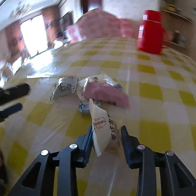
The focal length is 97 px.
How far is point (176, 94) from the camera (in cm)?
20.0
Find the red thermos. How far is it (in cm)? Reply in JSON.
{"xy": [151, 31], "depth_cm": 31.8}
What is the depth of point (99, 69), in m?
0.275
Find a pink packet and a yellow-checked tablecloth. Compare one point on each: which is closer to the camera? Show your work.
Pink packet: pixel (106, 94), depth: about 16.7 cm
Yellow-checked tablecloth: pixel (151, 91), depth: about 20.6 cm
Compare the depths: 16.7 < 20.6
Closer: pink packet
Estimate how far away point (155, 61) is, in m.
0.331
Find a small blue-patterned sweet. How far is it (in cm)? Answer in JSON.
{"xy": [84, 108], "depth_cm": 16.2}
